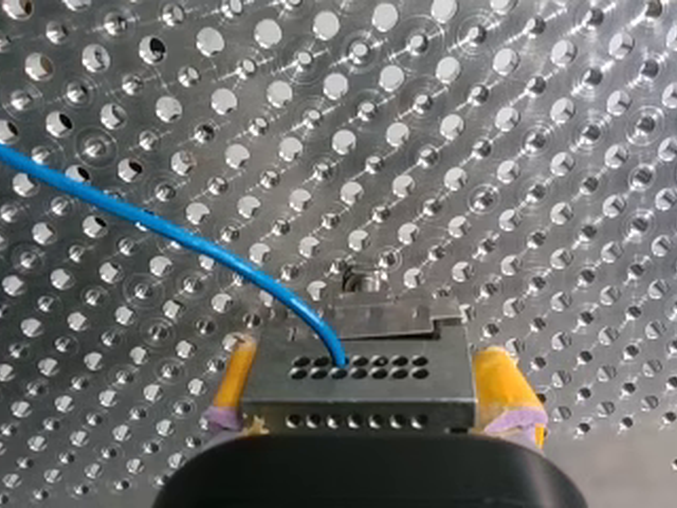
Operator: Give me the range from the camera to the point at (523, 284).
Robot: ~25.7 cm.
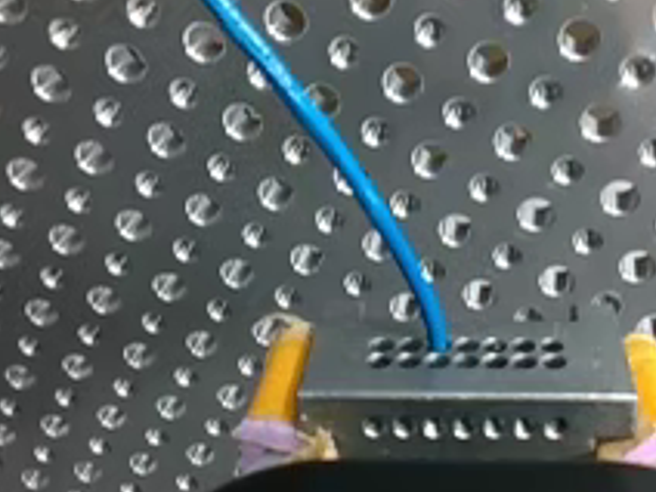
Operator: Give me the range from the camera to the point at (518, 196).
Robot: ~21.3 cm.
